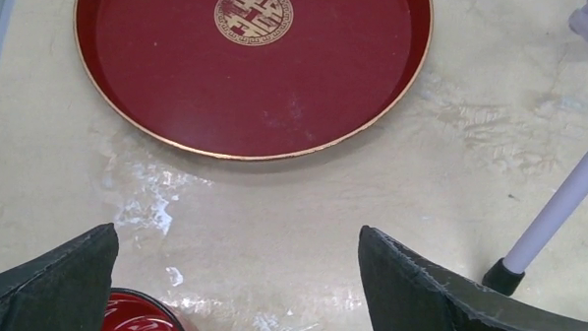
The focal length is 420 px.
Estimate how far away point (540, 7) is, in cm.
38.4
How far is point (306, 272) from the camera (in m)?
0.297
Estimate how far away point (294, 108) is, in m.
0.342
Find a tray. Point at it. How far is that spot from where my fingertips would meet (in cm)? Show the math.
Where the fingertips would meet: pixel (237, 234), depth ≈ 14.8 cm
Tray: pixel (132, 23), depth ≈ 37.4 cm
Ahead = object depth - fingertip depth = 37.4 - 14.8 = 22.6 cm
Right of the fingertips ≈ -10.6 cm
Down from the fingertips ≈ -15.0 cm
Distance = √(ahead² + right² + down²) = √(22.6² + (-10.6)² + (-15.0)²) = 29.1 cm
